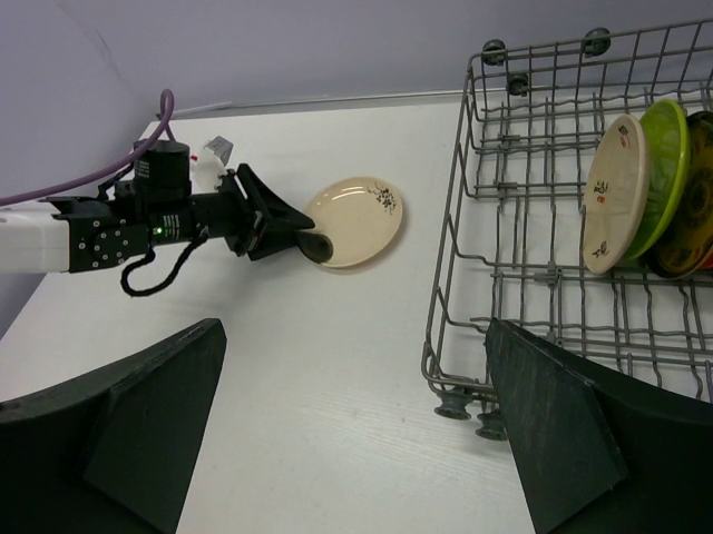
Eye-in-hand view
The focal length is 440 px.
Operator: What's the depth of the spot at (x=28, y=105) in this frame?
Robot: The spot at (x=28, y=105) sits about 75.3 cm away.
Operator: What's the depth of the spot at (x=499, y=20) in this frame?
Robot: The spot at (x=499, y=20) sits about 56.9 cm away.
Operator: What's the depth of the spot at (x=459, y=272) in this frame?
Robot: The spot at (x=459, y=272) sits about 50.7 cm away.
